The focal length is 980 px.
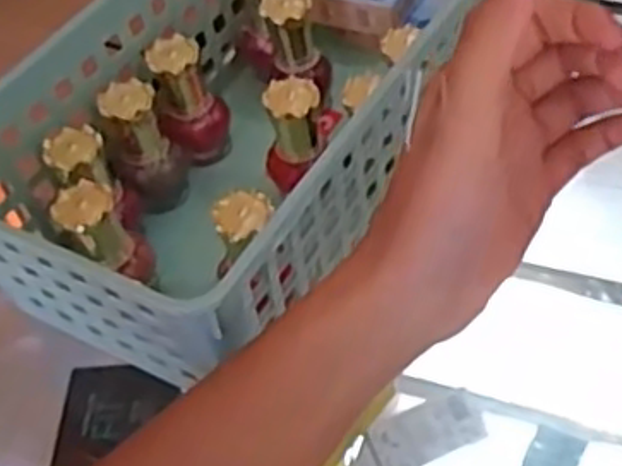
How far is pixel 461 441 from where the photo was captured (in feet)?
2.725

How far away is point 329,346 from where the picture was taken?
0.301m

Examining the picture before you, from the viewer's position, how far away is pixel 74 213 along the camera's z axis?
1.262ft

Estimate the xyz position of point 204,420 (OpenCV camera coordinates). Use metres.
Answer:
(-0.030, 0.057, 0.304)

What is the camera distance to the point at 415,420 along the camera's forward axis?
2.718 feet

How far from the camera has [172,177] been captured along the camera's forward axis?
0.445m

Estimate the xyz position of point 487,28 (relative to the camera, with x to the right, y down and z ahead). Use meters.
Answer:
(0.051, -0.058, 0.275)

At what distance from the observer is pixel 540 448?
801mm

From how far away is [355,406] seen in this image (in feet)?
1.025

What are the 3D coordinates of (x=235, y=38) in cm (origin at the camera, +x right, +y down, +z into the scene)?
(-3.3, -9.3, 49.0)

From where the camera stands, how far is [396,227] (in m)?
0.296

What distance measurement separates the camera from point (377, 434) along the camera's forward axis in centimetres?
82.2
